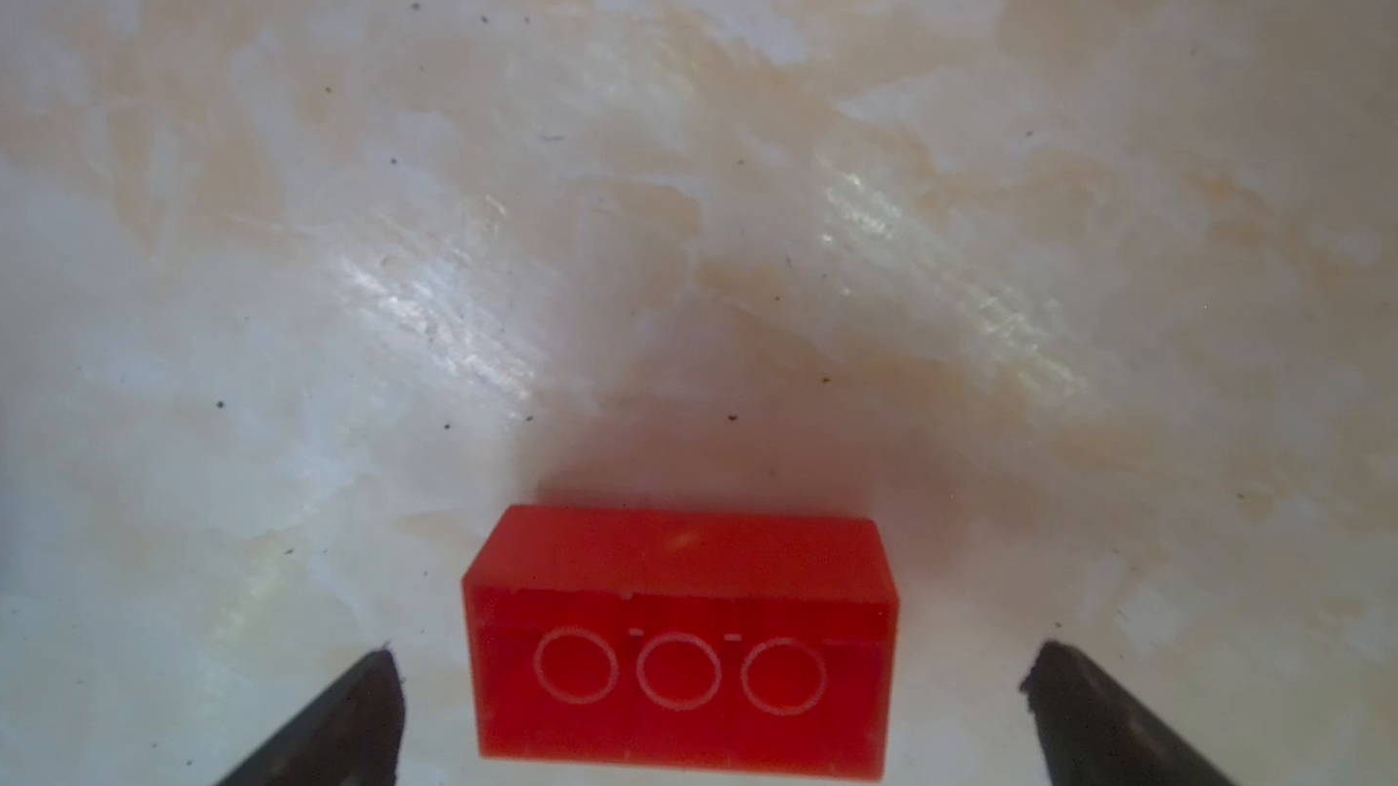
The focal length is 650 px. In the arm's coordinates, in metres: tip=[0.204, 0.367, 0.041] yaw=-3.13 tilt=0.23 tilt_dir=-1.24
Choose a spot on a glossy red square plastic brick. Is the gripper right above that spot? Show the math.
Glossy red square plastic brick: at (684, 641)
Spot straight below the gripper: (710, 657)
Offset right in the image ≈ -0.004 m
Offset up in the image ≈ 0.003 m
Image right, in the arm's axes = (cos(yaw), sin(yaw)) = (cos(-3.13), sin(-3.13)) = (-1.000, -0.012)
Image up, in the arm's axes = (-sin(yaw), cos(yaw)) = (0.012, -1.000)
Move = offset right × image right + offset up × image up = -0.004 × (-1.000, -0.012) + 0.003 × (0.012, -1.000) = (0.004, -0.003) m
Target = tip + move = (0.204, 0.367) + (0.004, -0.003) = (0.208, 0.364) m
Length of the move = √(0.004² + (-0.003)²) = 0.005 m
Lined up (within 0.02 m)? 0.005 < 0.02, so yes
